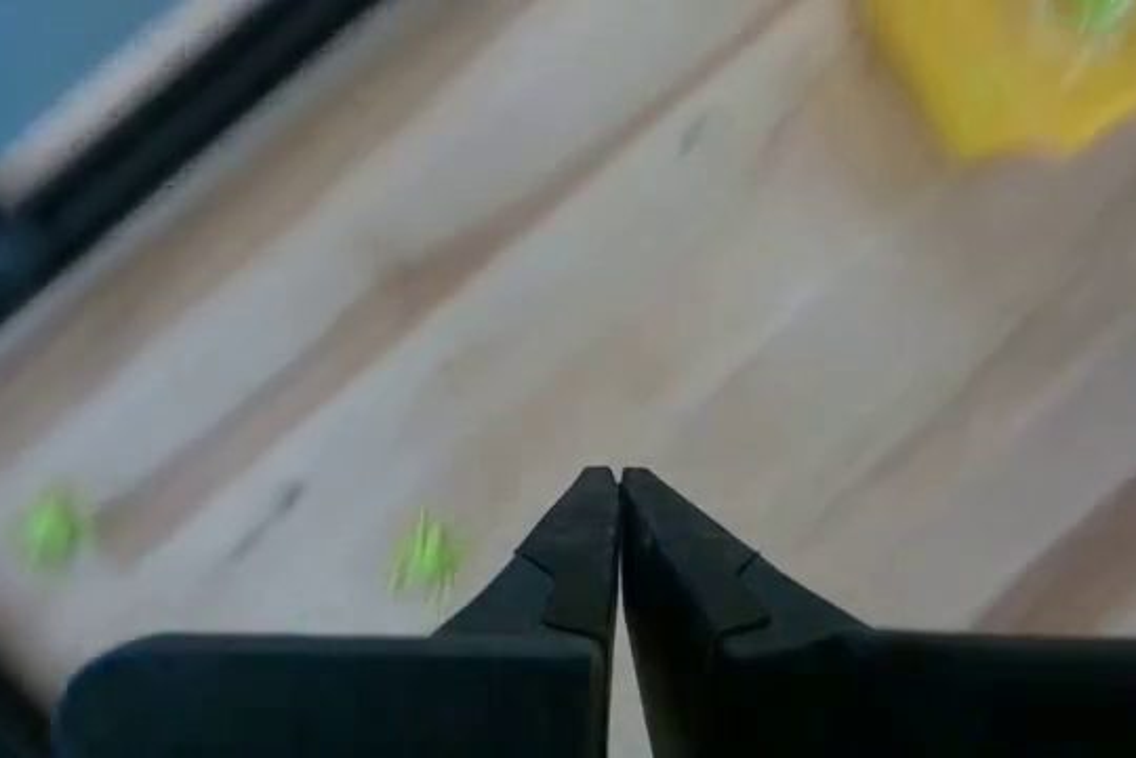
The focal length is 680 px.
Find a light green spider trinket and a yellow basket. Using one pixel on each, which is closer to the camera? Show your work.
Light green spider trinket: pixel (426, 569), depth ~ 25.0 cm
Yellow basket: pixel (1025, 85), depth ~ 20.0 cm
Compare the depths: 20.0 < 25.0
Closer: yellow basket
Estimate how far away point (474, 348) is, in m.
0.25
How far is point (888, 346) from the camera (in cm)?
25.6
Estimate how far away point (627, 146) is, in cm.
24.7
